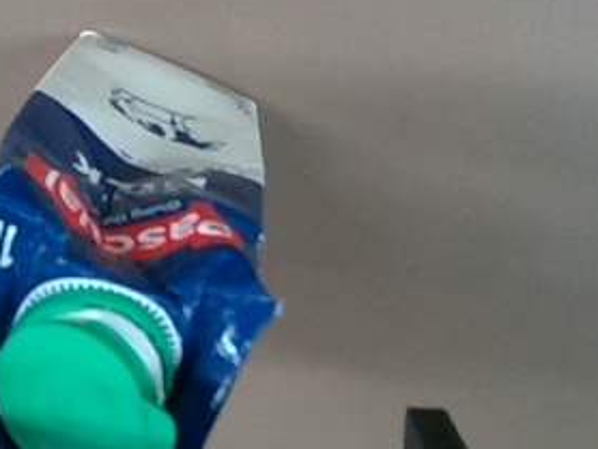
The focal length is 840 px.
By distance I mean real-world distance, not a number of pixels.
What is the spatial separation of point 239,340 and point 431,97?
20.1 cm

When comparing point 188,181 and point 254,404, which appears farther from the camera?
point 254,404

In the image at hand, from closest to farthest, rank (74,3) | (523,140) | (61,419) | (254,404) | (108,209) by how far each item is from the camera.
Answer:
(61,419) → (108,209) → (74,3) → (523,140) → (254,404)

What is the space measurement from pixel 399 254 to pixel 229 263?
0.667 ft

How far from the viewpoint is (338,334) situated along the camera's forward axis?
0.368 m

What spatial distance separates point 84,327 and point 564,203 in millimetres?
260

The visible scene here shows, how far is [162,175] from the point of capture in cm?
21.7

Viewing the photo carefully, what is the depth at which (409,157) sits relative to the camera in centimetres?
34.3

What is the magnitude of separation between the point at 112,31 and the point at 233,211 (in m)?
0.150

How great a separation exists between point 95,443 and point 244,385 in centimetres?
23.1

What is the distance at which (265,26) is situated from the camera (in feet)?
1.046

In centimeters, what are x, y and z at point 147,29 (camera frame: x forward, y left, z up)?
(31.5, 5.9, 7.6)

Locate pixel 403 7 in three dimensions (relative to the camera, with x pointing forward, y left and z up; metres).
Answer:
(0.321, -0.040, 0.085)

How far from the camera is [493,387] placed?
0.383m

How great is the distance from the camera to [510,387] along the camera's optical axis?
0.384 metres

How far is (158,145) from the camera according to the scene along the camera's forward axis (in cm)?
23.9

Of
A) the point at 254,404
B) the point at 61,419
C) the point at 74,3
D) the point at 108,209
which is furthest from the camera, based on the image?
the point at 254,404

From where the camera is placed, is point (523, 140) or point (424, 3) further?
point (523, 140)

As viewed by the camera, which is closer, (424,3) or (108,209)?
(108,209)

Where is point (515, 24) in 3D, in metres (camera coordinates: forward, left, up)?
(0.327, -0.084, 0.079)

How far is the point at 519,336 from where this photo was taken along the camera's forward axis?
37.5cm

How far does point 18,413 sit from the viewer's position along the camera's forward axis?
14.6 centimetres

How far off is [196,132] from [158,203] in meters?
0.079
